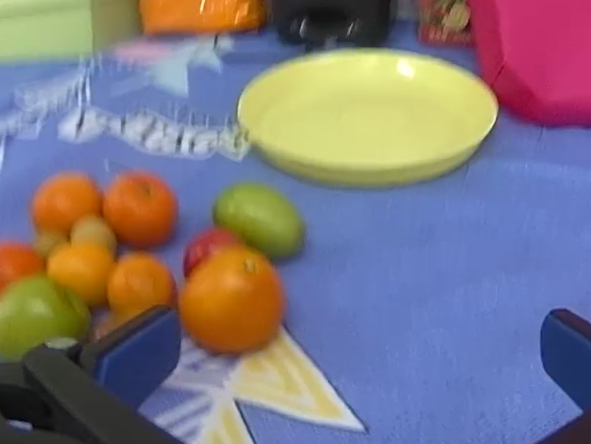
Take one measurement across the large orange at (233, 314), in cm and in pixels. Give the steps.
Actual size ≈ 4.3 cm
Endpoints: (218, 247), (243, 353)
Size in the image = √((243 - 218)² + (353 - 247)²) = 109 px
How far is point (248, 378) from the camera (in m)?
0.20
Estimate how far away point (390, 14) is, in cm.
54.8
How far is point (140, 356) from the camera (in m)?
0.10
